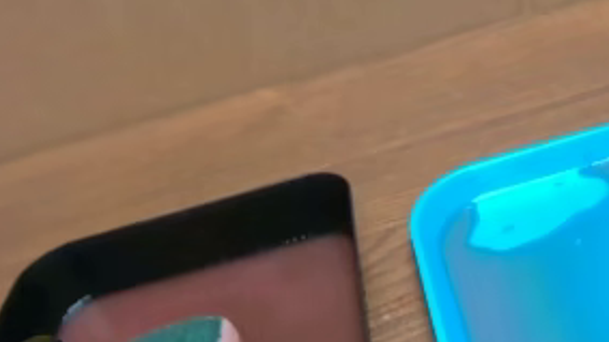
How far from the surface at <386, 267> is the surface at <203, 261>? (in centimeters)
11.0 centimeters
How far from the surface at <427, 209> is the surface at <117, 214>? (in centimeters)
24.3 centimeters
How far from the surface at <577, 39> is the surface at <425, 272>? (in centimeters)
29.1 centimeters
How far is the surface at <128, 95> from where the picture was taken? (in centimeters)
64.9 centimeters
